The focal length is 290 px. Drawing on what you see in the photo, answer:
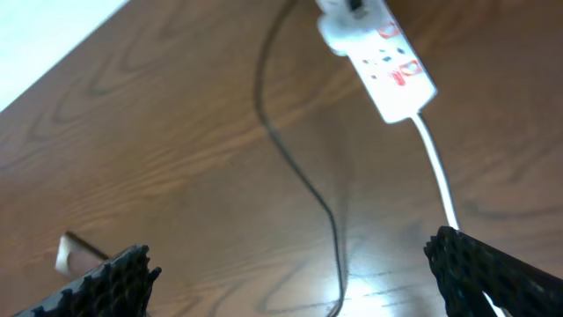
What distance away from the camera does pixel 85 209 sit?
1.783 feet

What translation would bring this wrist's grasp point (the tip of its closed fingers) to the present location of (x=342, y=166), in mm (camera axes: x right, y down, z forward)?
(85, -22, 285)

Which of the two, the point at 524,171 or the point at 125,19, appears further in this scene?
the point at 125,19

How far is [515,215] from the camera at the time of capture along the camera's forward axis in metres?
0.315

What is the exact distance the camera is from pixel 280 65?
0.411m

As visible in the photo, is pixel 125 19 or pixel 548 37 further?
pixel 125 19

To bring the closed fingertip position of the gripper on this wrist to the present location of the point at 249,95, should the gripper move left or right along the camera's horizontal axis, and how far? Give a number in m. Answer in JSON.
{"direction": "left", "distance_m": 0.044}

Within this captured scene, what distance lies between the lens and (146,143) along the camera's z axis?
1.621 ft

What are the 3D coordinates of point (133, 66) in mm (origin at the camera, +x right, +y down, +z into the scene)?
(-260, -161, 506)

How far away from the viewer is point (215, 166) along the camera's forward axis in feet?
1.462

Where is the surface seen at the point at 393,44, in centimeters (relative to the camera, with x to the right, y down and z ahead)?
(13.6, -13.3, 33.6)

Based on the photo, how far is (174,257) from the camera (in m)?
0.472

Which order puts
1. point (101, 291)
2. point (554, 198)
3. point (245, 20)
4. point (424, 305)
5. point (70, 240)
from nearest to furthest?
point (101, 291) → point (554, 198) → point (424, 305) → point (245, 20) → point (70, 240)

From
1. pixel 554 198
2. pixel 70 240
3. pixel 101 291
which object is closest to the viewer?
pixel 101 291

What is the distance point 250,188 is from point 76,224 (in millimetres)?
383

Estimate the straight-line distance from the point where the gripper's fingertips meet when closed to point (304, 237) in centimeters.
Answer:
31.4

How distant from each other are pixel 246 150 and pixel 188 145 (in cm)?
10.5

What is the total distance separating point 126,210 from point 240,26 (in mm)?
373

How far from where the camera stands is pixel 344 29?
1.052 ft

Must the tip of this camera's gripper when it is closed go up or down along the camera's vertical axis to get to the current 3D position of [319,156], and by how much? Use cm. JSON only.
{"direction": "up", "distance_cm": 3.6}

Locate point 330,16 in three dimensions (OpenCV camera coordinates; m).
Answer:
(0.059, -0.162, 0.328)

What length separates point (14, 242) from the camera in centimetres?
61.8

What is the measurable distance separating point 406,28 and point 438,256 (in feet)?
1.141

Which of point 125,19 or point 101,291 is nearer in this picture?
point 101,291

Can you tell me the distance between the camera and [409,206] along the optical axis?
352mm

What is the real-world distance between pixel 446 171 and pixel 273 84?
25.3 centimetres

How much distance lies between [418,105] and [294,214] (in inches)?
8.32
